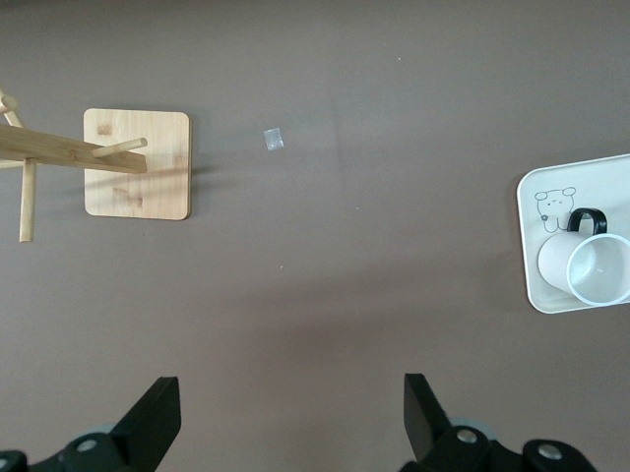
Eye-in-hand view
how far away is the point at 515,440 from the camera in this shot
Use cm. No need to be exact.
60 cm

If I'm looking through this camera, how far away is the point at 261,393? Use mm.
610 mm

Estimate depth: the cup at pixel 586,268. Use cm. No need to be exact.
56 cm

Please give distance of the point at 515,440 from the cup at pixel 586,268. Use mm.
291 mm

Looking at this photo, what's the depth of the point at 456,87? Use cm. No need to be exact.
55 cm

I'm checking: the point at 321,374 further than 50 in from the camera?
No

